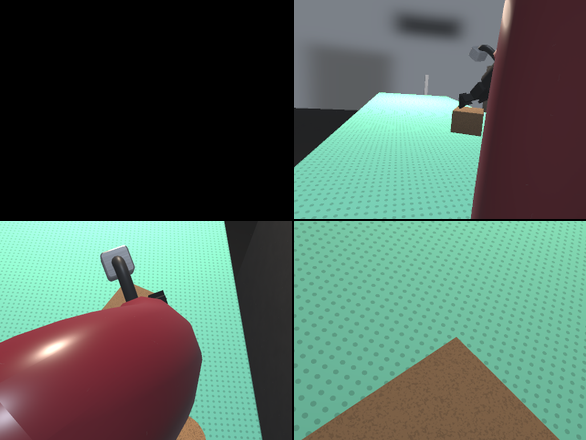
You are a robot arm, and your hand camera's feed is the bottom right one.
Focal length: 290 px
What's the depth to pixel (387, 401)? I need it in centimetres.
That's 12.9 centimetres.

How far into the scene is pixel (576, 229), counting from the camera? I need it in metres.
Close to 0.379 metres.

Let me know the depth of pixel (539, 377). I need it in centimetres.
Somewhere near 22.8 centimetres.

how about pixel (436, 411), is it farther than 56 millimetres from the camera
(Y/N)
Y

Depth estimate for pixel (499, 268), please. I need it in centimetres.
Pixel (499, 268) sits about 29.8 centimetres away.

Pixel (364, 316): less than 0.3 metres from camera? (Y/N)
Y

